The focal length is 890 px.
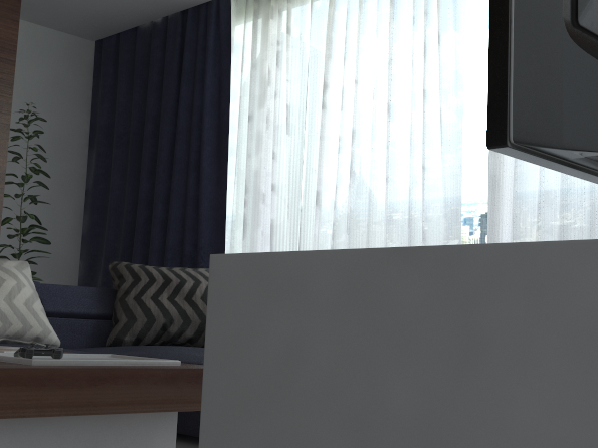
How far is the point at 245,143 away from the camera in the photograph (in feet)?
18.3

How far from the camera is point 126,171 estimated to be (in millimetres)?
6346

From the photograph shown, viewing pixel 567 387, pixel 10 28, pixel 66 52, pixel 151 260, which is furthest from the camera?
pixel 66 52

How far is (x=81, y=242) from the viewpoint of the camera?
260 inches

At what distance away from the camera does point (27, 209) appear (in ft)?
20.7

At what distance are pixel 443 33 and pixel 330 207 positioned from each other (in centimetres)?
115

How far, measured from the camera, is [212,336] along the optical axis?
0.73 meters

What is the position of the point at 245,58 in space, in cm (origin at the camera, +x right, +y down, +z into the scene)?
(-34, -106, 565)

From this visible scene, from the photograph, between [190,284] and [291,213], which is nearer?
[190,284]

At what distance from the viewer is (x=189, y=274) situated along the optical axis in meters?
4.52

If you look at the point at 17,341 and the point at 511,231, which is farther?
the point at 511,231

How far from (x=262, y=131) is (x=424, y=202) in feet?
4.65

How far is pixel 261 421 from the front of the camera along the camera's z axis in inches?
26.6

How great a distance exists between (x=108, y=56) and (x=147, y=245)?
155 cm

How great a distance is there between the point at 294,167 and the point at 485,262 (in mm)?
4698

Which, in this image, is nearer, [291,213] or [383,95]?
[383,95]

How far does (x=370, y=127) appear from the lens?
4.88m

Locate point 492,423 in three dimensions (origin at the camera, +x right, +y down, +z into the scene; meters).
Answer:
(0.12, 0.12, 0.54)

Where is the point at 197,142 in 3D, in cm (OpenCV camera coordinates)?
(-66, -54, 580)

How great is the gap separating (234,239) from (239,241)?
0.11 feet

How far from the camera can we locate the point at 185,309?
14.3 feet

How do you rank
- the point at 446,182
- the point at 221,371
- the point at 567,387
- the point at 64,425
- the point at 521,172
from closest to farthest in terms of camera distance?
the point at 567,387
the point at 221,371
the point at 64,425
the point at 521,172
the point at 446,182

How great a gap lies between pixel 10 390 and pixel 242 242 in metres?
3.65
